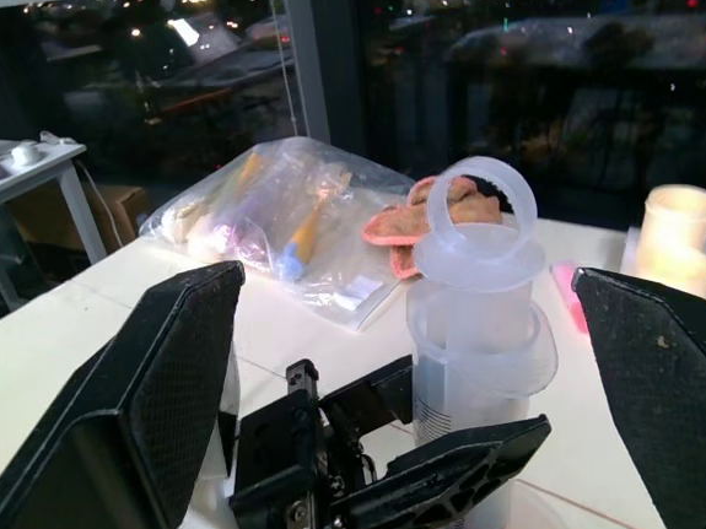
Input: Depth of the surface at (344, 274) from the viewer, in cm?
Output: 58.9
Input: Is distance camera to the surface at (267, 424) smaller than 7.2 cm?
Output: no
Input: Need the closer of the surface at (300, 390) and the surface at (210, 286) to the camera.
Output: surface at (210, 286)
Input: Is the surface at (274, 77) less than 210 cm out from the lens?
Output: yes
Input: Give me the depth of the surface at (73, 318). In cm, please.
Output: 59.4
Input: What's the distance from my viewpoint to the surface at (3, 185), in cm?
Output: 115.3
